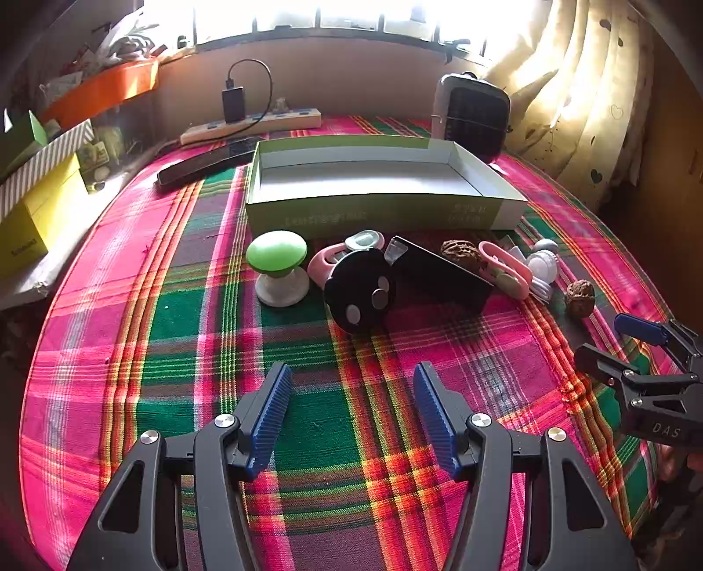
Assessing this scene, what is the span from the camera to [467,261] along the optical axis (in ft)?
0.525

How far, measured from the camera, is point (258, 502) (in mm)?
84

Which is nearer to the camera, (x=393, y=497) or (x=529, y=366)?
(x=393, y=497)

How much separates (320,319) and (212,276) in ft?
0.270

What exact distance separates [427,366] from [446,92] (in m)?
0.367

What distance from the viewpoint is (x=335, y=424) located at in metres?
0.112

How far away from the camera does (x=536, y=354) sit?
5.51 inches

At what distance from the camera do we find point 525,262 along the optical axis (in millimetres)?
176

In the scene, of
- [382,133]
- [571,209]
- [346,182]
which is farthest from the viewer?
[382,133]

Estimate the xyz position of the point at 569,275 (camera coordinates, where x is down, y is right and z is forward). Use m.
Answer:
(-0.021, 0.206, 0.196)

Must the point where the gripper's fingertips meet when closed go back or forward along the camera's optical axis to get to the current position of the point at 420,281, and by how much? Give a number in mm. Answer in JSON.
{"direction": "forward", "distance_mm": 21}

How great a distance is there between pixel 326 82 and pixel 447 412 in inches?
25.31

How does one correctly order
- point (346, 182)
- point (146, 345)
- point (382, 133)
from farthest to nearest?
point (382, 133)
point (346, 182)
point (146, 345)

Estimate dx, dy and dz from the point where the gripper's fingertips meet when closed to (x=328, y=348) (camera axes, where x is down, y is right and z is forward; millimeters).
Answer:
(-9, -12, 7)

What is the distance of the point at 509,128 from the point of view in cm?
50.9

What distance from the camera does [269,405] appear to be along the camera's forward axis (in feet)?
0.286

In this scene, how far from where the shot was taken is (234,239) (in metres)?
0.190

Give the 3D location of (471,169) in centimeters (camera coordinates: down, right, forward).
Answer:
(-15.0, 13.9, 27.1)

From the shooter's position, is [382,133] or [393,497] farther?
[382,133]

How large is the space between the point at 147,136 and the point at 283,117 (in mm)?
336

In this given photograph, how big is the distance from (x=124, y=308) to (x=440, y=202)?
0.243 meters

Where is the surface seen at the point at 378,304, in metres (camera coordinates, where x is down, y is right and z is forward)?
(0.003, 0.013, 0.135)

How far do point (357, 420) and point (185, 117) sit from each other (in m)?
0.689

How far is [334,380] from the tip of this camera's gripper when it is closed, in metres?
0.011

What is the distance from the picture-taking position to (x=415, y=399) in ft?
0.396

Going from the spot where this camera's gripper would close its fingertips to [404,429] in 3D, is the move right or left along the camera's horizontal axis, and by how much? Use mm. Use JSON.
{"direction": "right", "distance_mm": 24}

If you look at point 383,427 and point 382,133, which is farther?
point 382,133
